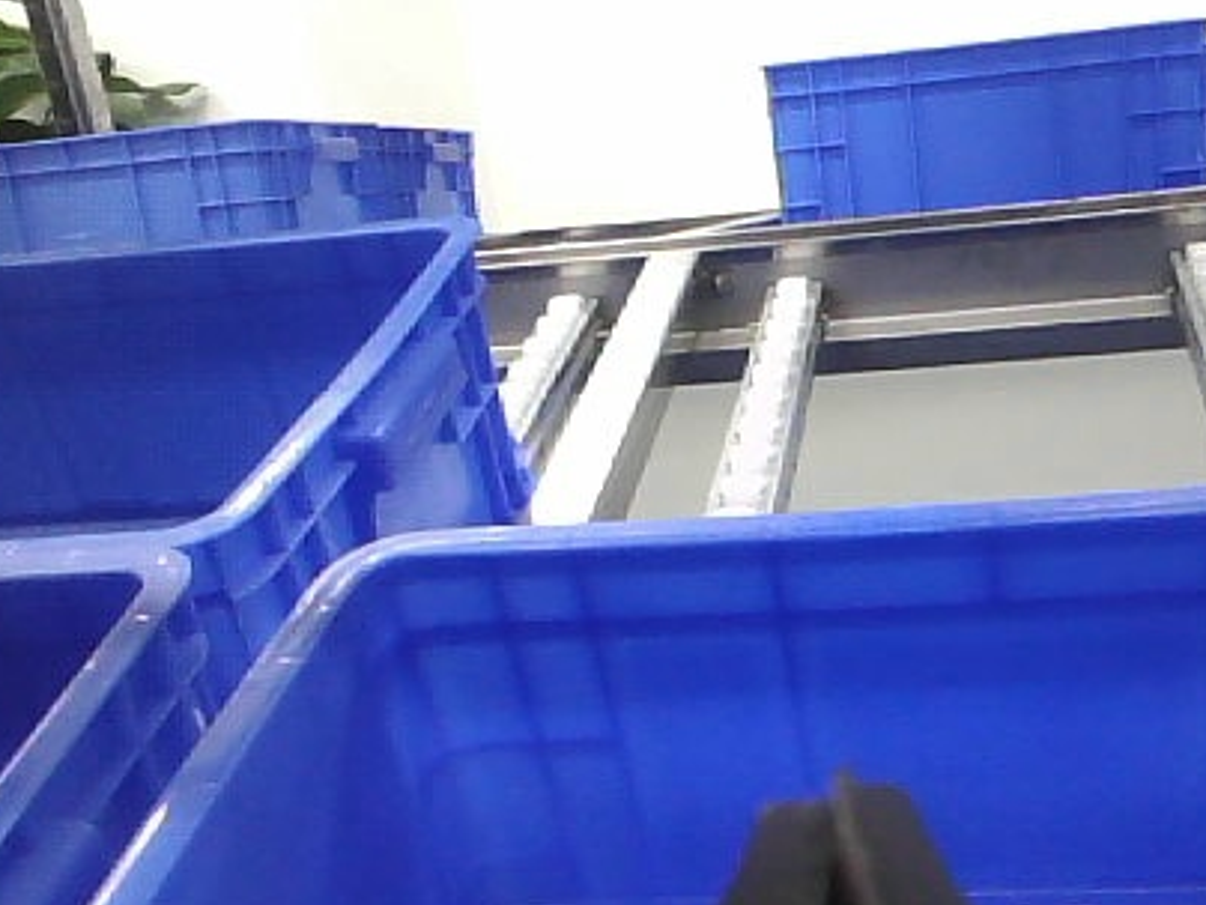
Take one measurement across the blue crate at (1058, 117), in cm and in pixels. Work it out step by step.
True size ≈ 42.1 cm
Opposite edges: (777, 147), (1205, 101)
Size in the image = √((1205 - 777)² + (147 - 101)²) = 430 px
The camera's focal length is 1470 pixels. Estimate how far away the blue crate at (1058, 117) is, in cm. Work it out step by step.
Distance from the camera = focal length × true size / size in the image = 1470 × 42.1 / 430 = 143.9 cm
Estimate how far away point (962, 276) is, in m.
1.117
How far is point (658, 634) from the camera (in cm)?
48.8
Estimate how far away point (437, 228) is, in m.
0.772
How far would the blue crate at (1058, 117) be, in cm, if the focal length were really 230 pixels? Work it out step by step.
Distance from the camera = focal length × true size / size in the image = 230 × 42.1 / 430 = 22.5 cm
